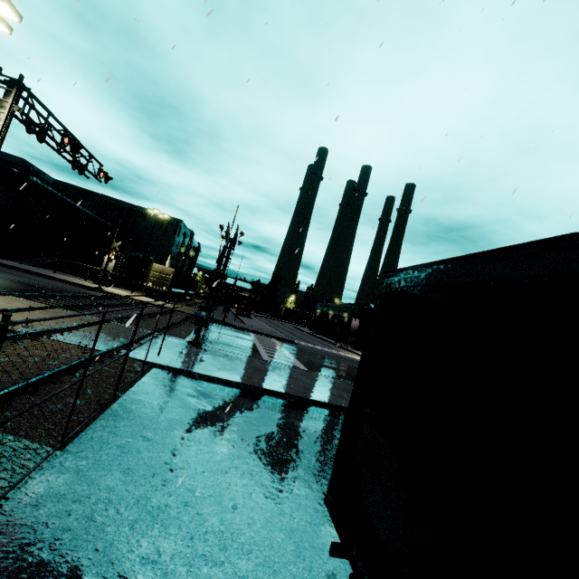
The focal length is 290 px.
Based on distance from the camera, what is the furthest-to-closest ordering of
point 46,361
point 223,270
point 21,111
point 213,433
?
1. point 223,270
2. point 21,111
3. point 46,361
4. point 213,433

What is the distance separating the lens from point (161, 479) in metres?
4.58

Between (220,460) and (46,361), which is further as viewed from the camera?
(46,361)

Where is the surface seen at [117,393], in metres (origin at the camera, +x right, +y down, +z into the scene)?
(-3.86, 2.32, 6.49)

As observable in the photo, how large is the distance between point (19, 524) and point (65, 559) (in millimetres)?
689

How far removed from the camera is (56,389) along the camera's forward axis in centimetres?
572

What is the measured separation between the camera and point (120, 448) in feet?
15.5

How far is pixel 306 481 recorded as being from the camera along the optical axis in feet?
19.3

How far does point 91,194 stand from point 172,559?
70566 mm

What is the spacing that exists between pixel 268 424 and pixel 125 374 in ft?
13.7

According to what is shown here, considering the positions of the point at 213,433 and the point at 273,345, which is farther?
the point at 273,345

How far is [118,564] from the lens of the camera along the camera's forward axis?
3.06m

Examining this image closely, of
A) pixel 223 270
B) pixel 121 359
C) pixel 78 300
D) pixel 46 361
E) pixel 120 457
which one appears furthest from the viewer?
pixel 223 270

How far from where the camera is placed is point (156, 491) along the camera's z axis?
14.1 feet

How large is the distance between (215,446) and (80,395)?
292 centimetres

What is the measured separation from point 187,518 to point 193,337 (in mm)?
14113

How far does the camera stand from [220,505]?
4.55 meters

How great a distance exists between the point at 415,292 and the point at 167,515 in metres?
4.42

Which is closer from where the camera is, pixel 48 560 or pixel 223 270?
pixel 48 560

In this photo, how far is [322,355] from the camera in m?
28.4

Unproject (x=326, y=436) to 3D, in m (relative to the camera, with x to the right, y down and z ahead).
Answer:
(1.08, 4.35, 8.57)

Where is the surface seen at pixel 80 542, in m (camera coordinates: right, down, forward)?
(-2.18, 2.65, 3.03)

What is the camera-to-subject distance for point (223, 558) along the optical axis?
3646 mm
